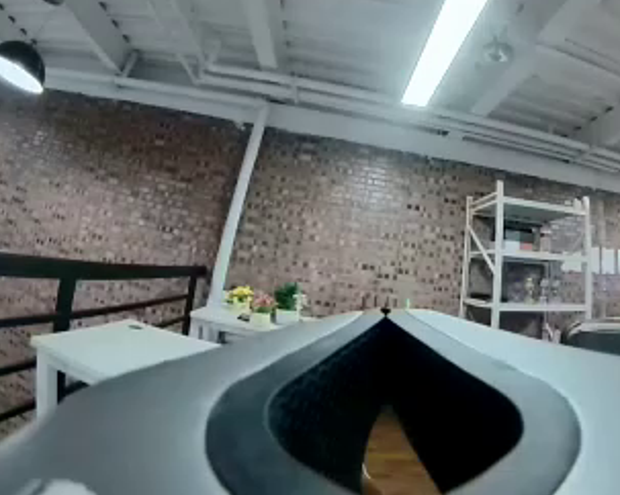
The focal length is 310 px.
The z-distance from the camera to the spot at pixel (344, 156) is 2.81 m.
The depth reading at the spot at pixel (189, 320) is 2.60 m.
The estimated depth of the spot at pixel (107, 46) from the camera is 2.50 m.
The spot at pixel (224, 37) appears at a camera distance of 2.43 m.
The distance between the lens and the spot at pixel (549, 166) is 2.67 m.
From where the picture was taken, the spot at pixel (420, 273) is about 2.72 m away.
